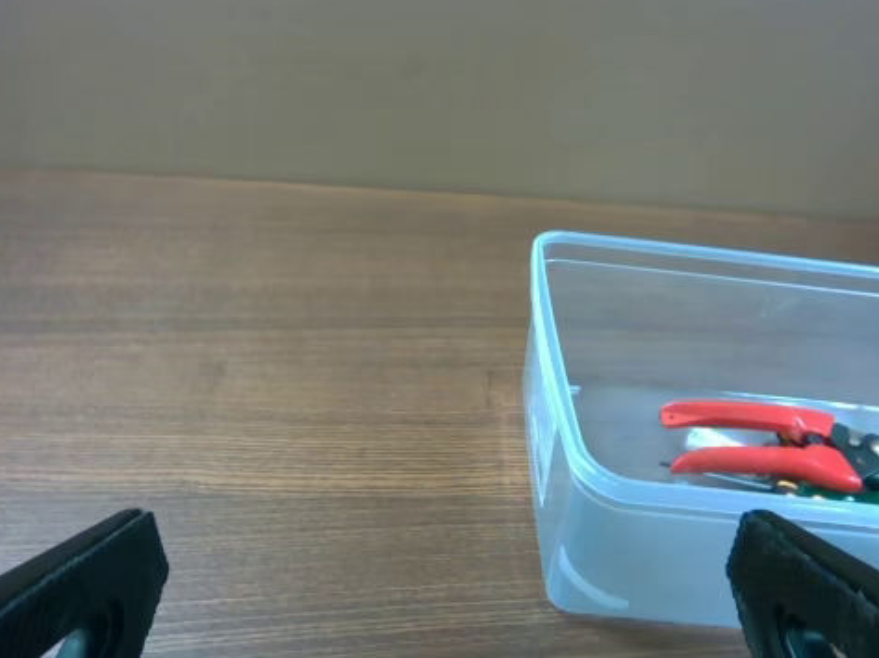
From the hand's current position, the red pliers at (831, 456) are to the right.
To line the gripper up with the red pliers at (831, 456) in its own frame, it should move 20 cm to the right and 13 cm down.
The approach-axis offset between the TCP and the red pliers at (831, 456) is 18 cm.
